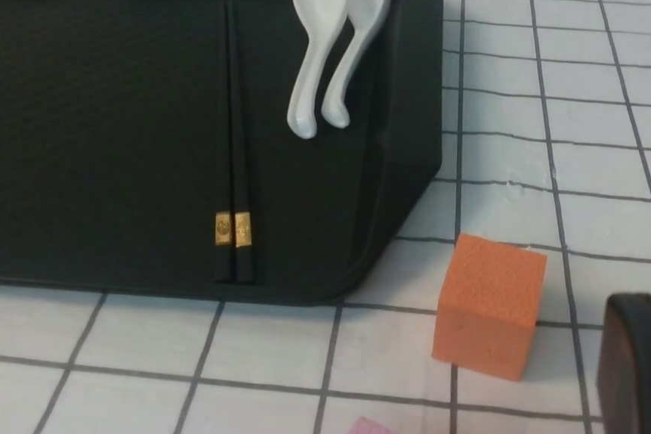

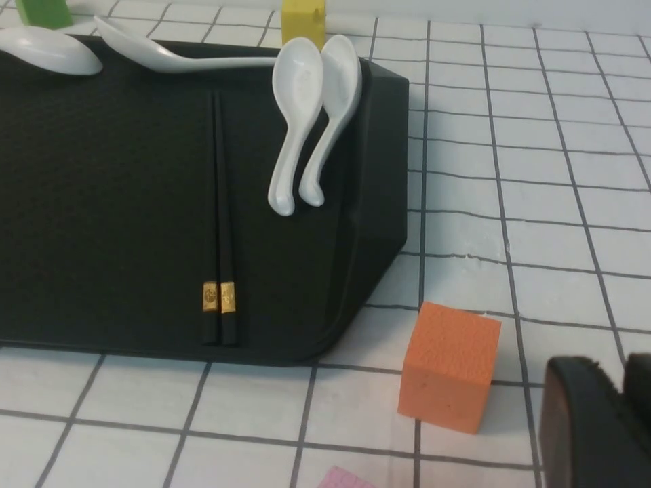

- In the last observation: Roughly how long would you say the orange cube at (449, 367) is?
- 0.049m
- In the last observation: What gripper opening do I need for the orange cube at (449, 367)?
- 0.034m
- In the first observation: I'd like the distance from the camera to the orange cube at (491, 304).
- 0.237m
